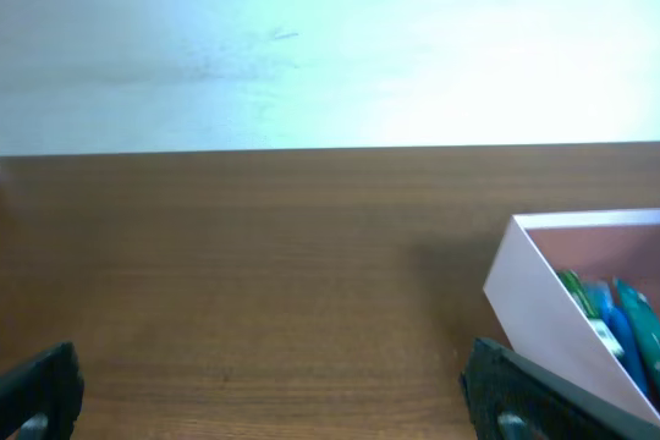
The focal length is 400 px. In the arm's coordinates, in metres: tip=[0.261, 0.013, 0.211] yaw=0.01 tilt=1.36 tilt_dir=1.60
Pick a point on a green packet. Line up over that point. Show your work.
Green packet: at (645, 324)
Going straight down, the gripper lands: below the image
Offset right in the image ≈ 0.298 m
Offset up in the image ≈ 0.153 m
Image right, in the arm's axes = (cos(yaw), sin(yaw)) = (cos(0.01), sin(0.01)) = (1.000, 0.010)
Image up, in the arm's axes = (-sin(yaw), cos(yaw)) = (-0.010, 1.000)
Move = offset right × image right + offset up × image up = 0.298 × (1.000, 0.010) + 0.153 × (-0.010, 1.000) = (0.296, 0.156) m
Target = tip + move = (0.261, 0.013) + (0.296, 0.156) = (0.557, 0.169) m
Length of the move = √(0.296² + 0.156²) = 0.335 m
Lined up before moving (within 0.02 m)? 0.335 ≥ 0.02, so no
